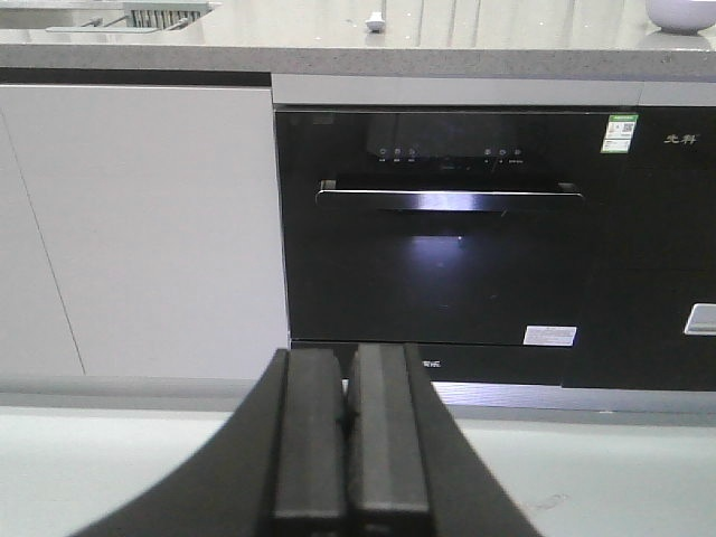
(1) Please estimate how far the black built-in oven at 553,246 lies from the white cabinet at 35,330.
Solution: 103 centimeters
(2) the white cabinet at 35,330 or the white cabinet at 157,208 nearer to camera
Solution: the white cabinet at 157,208
